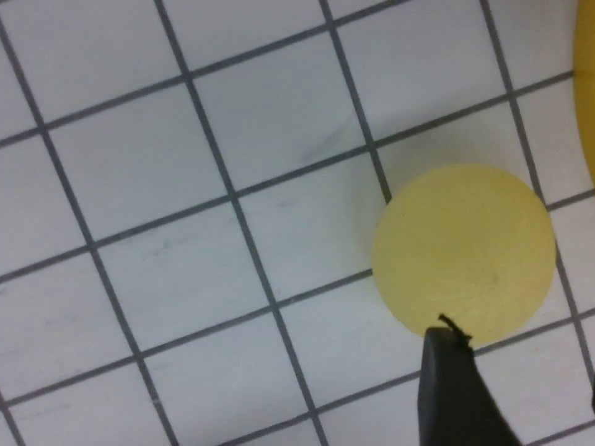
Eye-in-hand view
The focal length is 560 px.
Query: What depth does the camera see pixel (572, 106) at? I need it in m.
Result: 0.178 m.
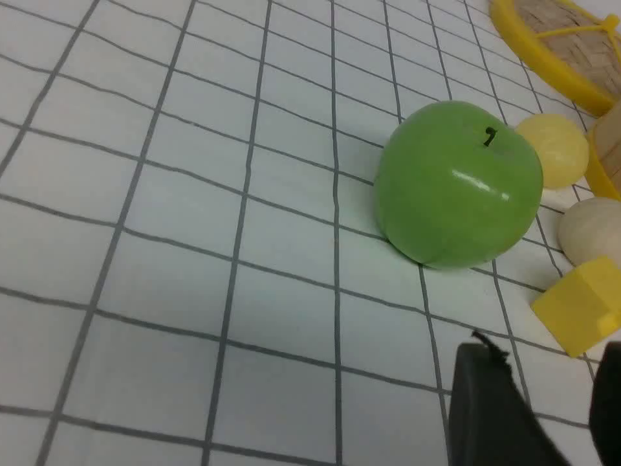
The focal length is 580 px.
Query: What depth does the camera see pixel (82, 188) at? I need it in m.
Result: 0.236 m.
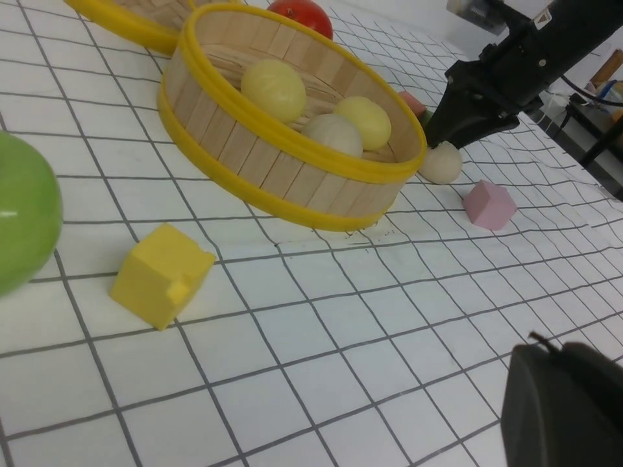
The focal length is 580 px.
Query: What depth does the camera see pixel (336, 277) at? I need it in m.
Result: 0.418 m.
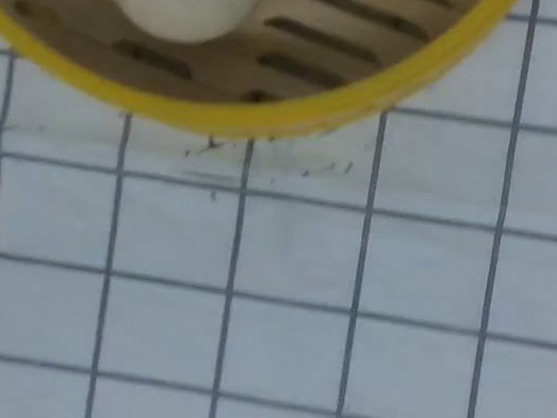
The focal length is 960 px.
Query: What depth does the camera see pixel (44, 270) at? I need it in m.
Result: 0.390 m.
